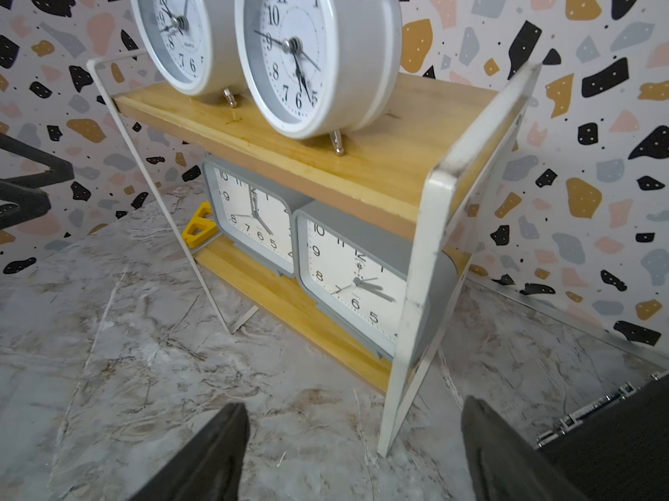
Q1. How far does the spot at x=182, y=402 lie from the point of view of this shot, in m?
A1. ~0.411 m

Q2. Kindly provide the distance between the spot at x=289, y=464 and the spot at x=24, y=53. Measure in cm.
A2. ~78.0 cm

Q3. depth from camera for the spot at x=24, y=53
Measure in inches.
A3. ~21.9 in

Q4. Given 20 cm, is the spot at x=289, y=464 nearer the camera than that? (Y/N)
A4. N

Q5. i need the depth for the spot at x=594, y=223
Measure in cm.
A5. ~39.5 cm

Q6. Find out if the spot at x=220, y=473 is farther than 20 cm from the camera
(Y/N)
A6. N

